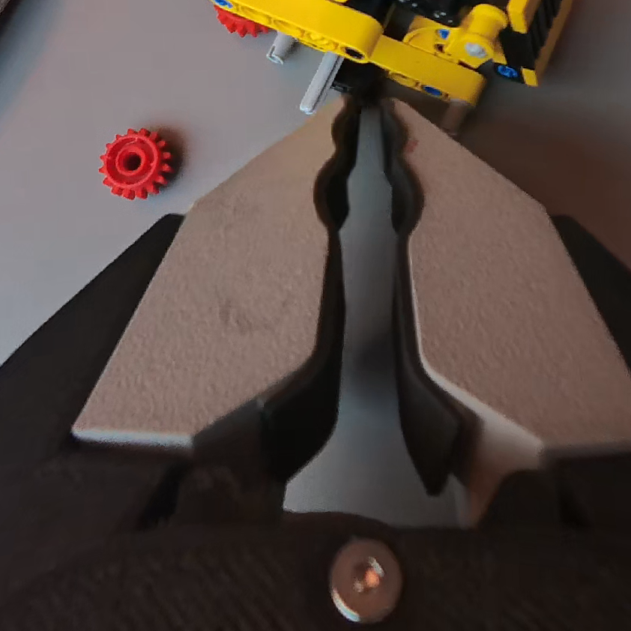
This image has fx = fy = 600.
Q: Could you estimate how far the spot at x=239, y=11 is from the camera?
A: ~120 millimetres
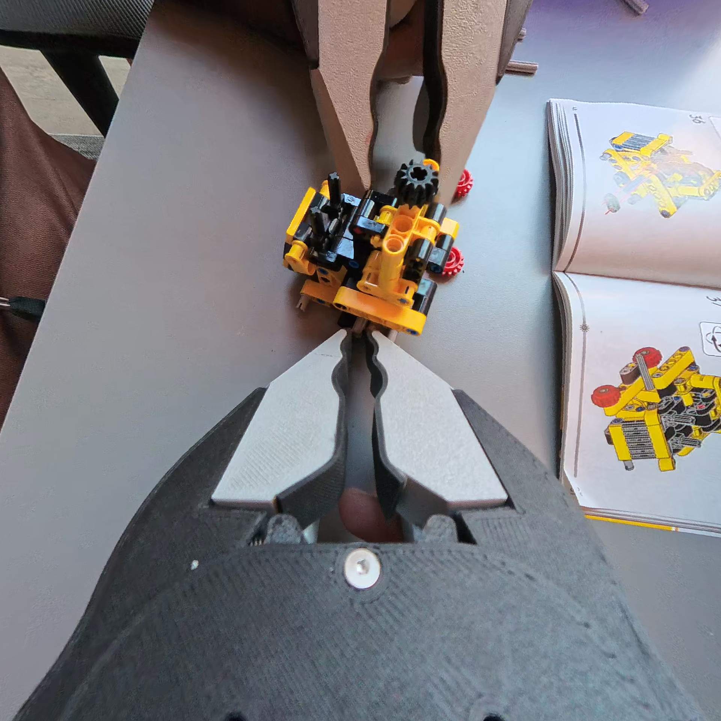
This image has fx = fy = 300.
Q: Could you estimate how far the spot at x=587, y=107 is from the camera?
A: ~180 millimetres
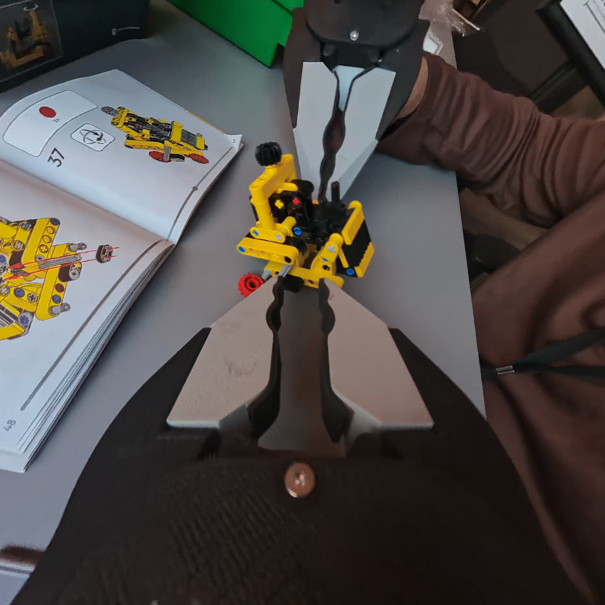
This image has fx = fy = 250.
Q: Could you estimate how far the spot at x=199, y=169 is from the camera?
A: ~173 millimetres
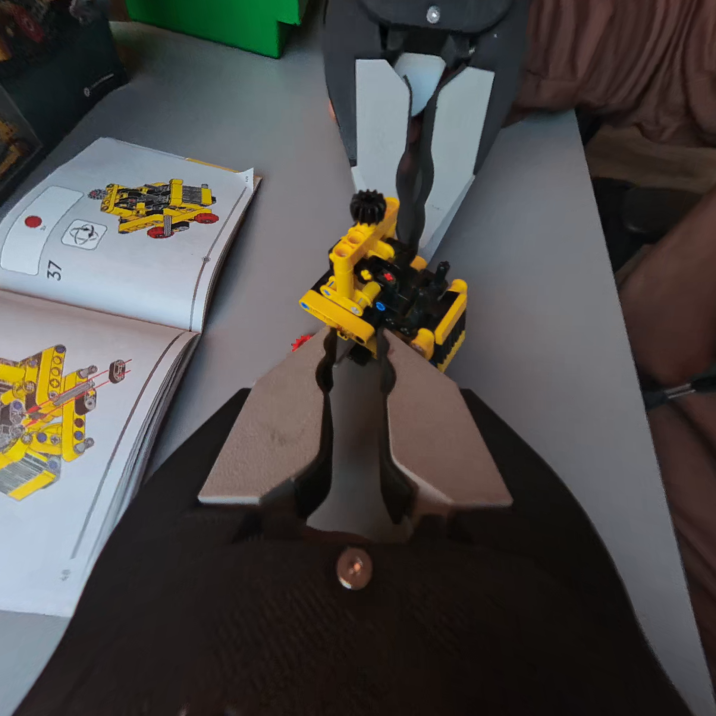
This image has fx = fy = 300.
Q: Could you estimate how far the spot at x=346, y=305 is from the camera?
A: ~133 millimetres
